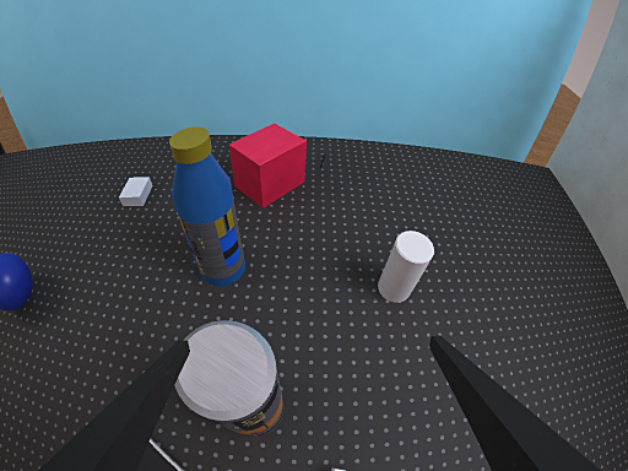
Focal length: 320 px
Prompt: tool tip to the bottle, distance please
(Unit: cm) Round it.
Response: ~16cm

Prompt: What's the hand-relative offset to the can at (x=232, y=378)? (Unit: cm) Round it.
Response: left by 4cm, then down by 3cm, then forward by 1cm

Prompt: What is the fingertip distance to the cylinder at (x=405, y=265)? (Unit: cm) Round it.
Response: ~17cm

